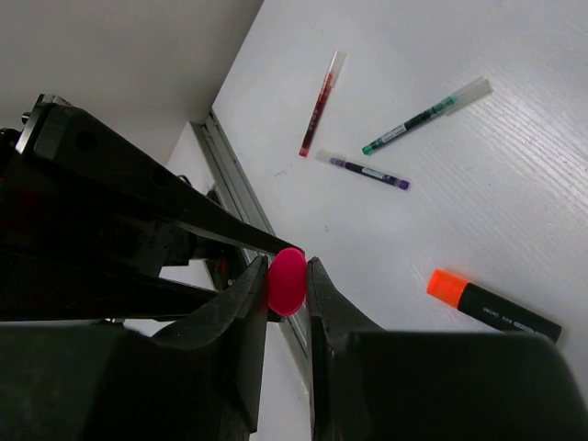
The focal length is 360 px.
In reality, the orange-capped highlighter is 0.025 meters wide.
